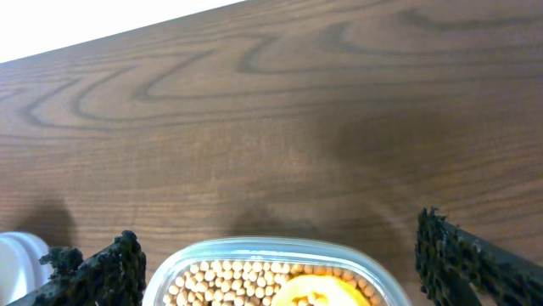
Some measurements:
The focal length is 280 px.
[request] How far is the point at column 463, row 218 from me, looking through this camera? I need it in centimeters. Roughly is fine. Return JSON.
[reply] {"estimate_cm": 20}
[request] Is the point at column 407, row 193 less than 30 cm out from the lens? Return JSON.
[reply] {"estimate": true}
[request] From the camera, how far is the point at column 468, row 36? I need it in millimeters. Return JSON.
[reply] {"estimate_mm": 241}
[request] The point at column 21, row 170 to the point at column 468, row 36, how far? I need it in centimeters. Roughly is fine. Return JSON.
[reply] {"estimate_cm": 52}
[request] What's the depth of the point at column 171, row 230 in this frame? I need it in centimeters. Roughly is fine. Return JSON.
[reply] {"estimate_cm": 27}
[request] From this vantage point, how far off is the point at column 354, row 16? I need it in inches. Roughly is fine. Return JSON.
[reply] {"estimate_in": 11}
